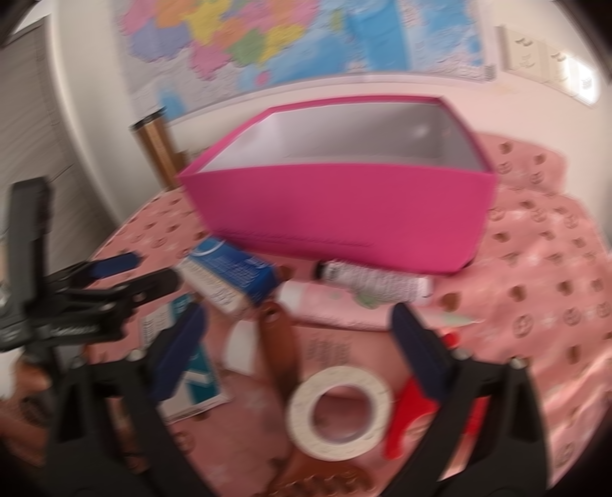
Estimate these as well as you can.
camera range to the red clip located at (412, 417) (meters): 0.09
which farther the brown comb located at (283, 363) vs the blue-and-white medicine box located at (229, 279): blue-and-white medicine box
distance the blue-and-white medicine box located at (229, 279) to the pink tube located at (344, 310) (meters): 0.11
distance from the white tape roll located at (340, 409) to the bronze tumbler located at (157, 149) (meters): 0.57
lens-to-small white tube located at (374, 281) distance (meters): 0.18
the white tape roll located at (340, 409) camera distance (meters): 0.12
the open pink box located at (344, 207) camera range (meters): 0.18
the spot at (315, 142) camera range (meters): 0.39
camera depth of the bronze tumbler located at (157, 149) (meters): 0.44
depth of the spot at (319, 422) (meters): 0.12
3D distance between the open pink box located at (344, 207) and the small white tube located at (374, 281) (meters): 0.07
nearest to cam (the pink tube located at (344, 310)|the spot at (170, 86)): pink tube located at (344, 310)
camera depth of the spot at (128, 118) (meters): 0.61
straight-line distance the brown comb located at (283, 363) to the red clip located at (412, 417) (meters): 0.09
